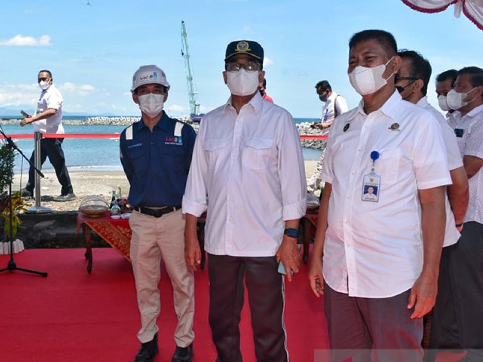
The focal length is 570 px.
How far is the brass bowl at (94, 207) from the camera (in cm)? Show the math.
Edges: (78, 207), (109, 207)
True size ≈ 26.7 cm
Apparent size = 109 - 78 = 31 px
Distance from the camera = focal length × true size / apparent size = 570 × 26.7 / 31 = 490.9 cm
